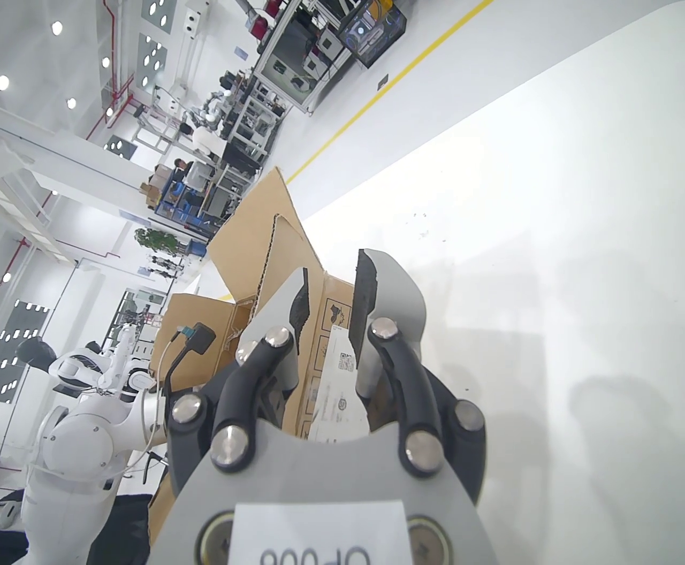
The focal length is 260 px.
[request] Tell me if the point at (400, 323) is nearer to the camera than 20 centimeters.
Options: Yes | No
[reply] Yes
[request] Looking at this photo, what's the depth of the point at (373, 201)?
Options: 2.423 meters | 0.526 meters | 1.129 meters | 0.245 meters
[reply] 0.526 meters
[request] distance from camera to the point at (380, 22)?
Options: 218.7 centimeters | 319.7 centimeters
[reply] 218.7 centimeters
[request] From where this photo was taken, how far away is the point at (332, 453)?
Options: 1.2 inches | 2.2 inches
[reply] 2.2 inches
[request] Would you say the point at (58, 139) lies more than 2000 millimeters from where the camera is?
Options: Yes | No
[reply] Yes
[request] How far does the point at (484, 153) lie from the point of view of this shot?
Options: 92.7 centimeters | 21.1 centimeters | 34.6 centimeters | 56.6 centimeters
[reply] 34.6 centimeters
